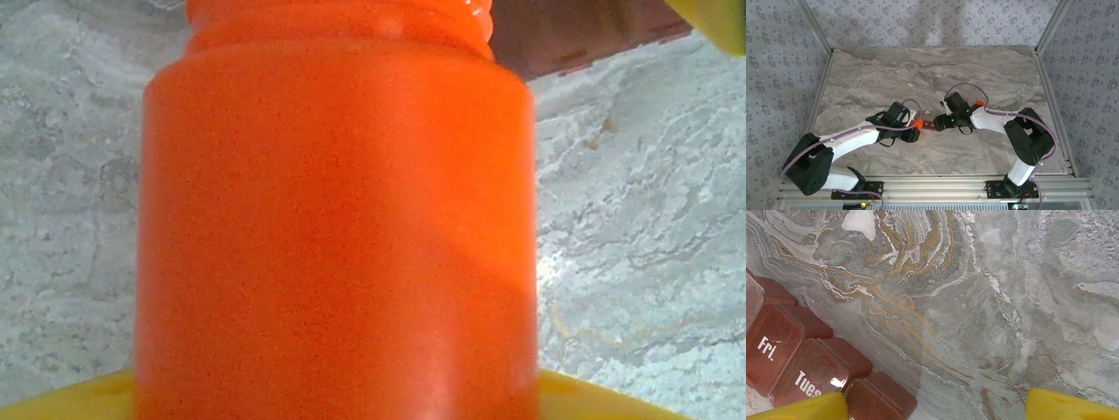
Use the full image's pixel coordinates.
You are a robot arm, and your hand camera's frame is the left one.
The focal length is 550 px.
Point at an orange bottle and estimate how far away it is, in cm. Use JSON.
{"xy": [335, 243], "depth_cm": 5.6}
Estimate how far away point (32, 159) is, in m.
0.116
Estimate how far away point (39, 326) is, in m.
0.116
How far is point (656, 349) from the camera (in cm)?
15.4
